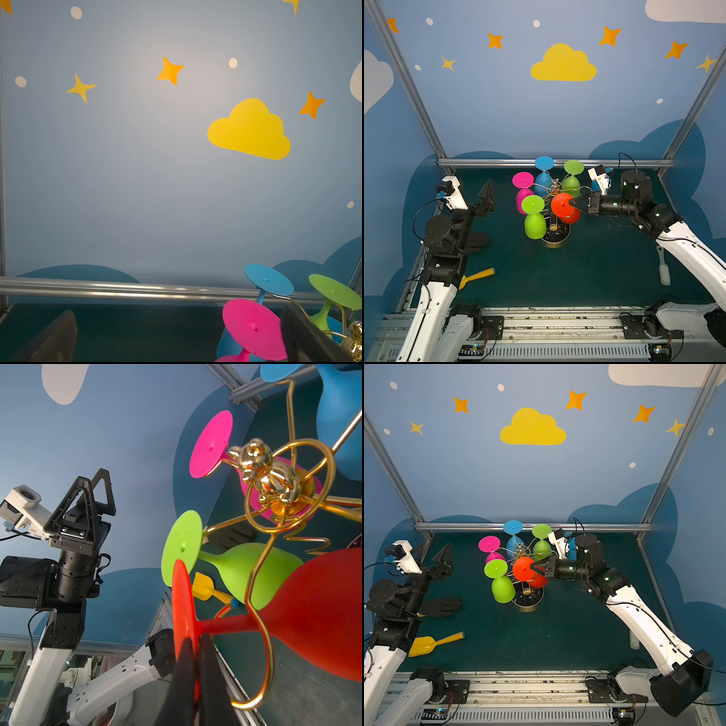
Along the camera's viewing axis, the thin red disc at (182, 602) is 11.2 cm out.
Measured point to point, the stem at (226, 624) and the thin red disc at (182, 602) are 2.9 cm apart.
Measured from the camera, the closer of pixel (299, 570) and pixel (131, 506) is pixel (299, 570).
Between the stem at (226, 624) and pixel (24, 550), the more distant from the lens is pixel (24, 550).
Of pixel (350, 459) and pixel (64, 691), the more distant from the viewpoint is pixel (64, 691).
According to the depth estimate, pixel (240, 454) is 12.4 cm from the camera.
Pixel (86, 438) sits 59.1 cm from the camera.
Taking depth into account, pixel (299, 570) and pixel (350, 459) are 17.0 cm apart.
